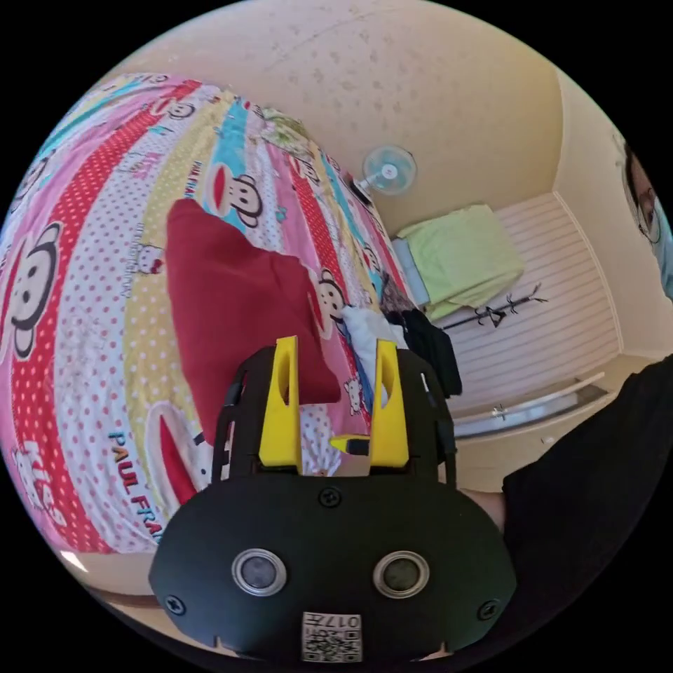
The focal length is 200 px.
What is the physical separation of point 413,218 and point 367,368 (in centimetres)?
246.3

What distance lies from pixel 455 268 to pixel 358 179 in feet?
4.781

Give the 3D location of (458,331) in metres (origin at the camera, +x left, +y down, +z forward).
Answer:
(-1.599, -0.141, 2.395)

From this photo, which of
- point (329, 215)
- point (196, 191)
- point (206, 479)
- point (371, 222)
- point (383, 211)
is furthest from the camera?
point (383, 211)

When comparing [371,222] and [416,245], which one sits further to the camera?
[416,245]

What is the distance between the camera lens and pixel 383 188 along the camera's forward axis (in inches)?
50.38

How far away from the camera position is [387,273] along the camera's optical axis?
107.5cm

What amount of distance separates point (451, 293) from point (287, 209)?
82.39 inches

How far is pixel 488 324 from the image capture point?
2106 mm

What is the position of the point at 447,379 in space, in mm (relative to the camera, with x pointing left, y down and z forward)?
(-442, 153, 733)

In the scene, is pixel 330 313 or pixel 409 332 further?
pixel 409 332

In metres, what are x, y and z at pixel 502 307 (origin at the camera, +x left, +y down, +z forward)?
(-2.036, -0.438, 1.958)

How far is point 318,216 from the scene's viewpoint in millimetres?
710

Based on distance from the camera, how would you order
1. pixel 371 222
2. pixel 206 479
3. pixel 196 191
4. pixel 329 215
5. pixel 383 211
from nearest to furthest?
pixel 206 479, pixel 196 191, pixel 329 215, pixel 371 222, pixel 383 211

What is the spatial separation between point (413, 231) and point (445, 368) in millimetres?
2179

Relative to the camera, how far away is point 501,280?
5.994ft

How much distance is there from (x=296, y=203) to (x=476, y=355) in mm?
2674

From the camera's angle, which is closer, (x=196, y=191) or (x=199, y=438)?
(x=199, y=438)

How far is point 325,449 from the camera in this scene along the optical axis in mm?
388

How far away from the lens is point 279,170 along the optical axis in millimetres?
614

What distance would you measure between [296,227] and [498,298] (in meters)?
2.585

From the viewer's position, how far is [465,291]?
202.4cm

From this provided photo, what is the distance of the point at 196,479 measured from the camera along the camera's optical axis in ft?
0.631
